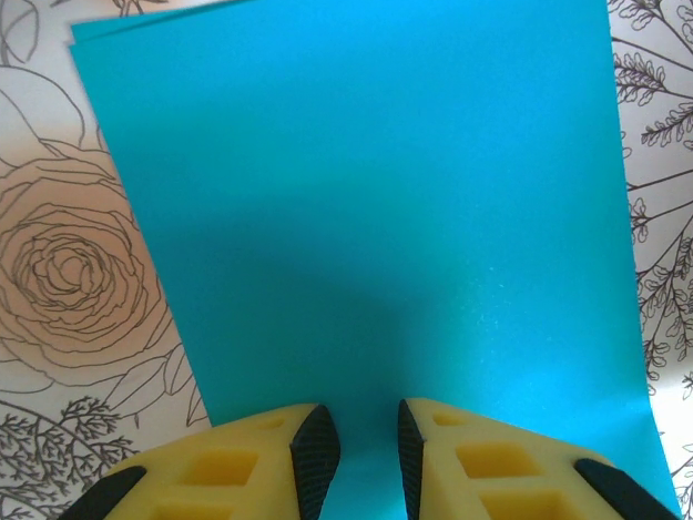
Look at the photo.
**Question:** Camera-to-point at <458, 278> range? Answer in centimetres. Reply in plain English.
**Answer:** 9.1cm or so.

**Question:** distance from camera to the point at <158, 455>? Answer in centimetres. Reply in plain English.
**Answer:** I'd estimate 6.7cm.

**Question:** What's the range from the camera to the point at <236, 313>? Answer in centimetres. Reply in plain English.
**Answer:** 8.4cm from the camera.

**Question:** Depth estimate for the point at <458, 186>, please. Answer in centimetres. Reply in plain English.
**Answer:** It's roughly 8.8cm from the lens.

